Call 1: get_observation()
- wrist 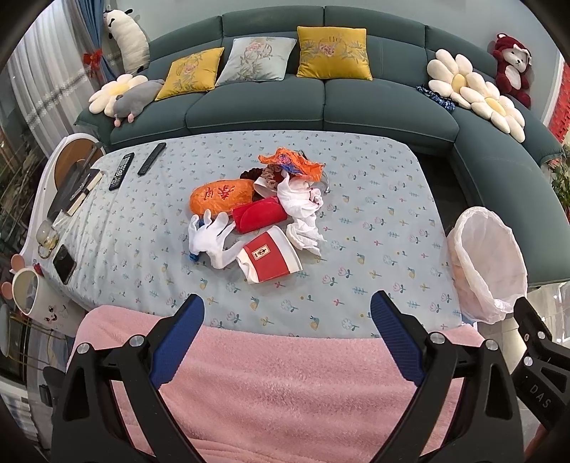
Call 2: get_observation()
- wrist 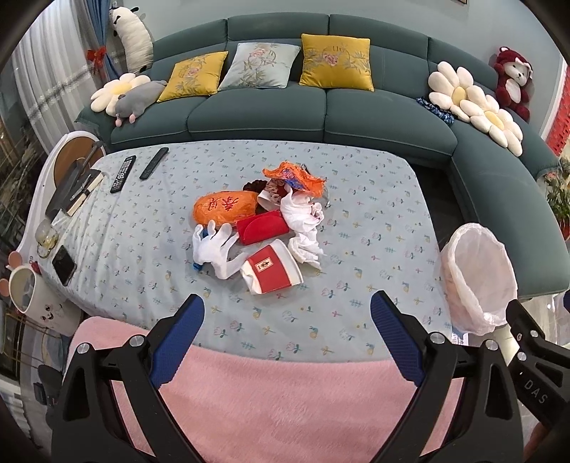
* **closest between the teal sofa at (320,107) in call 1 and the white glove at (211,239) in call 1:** white glove
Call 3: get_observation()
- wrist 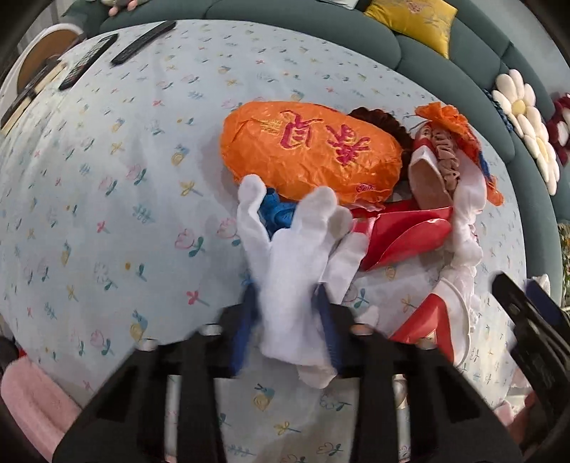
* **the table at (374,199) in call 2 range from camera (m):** 0.481
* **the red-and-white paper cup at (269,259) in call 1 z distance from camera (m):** 0.344
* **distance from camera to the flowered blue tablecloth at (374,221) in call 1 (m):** 0.402
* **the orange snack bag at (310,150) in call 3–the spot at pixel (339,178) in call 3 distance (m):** 0.027
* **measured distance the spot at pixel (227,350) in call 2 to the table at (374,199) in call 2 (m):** 0.438
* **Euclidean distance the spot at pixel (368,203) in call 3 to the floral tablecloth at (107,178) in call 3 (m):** 0.222
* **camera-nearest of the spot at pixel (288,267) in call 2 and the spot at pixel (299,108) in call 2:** spot at pixel (288,267) in call 2
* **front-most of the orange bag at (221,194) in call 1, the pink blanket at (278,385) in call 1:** pink blanket
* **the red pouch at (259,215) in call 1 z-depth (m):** 0.398
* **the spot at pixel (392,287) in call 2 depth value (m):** 0.357
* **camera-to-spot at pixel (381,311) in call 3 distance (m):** 0.150
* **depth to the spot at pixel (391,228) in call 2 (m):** 0.432
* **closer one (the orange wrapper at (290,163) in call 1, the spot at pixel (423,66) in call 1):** orange wrapper at (290,163) in call 1
